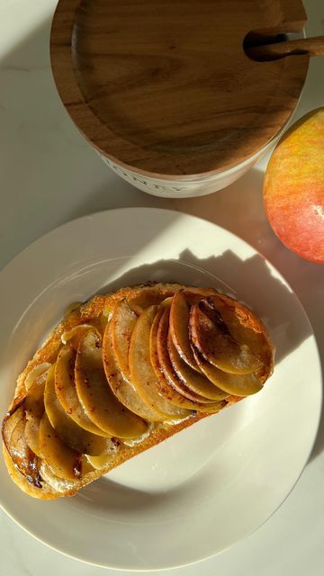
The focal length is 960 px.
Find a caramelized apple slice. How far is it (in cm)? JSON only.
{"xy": [147, 369], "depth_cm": 52.6}
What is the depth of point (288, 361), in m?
0.57
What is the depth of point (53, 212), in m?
0.59
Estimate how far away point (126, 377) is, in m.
0.53
